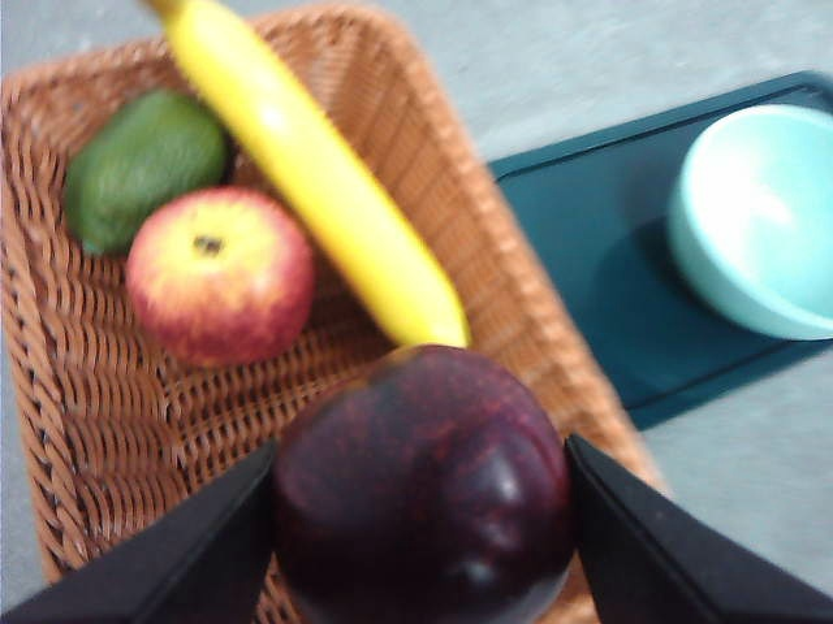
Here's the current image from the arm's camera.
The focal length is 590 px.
how far forward must the claw go to be level with the banana
Around 6.1 inches forward.
What's the move from fingertips to the red-and-yellow apple, per gripper axis?
You'd move 2.9 inches to the left, 0.4 inches up and 3.9 inches forward.
Give me the fingertip distance to the green avocado.
About 7.6 inches.
Which horizontal and vertical shift centers the end effector on the banana?
Shift 1.9 inches to the left and 1.2 inches up.
Does the plum lie closer than 0.76 inches to the tips of the claw? Answer yes or no.
No.
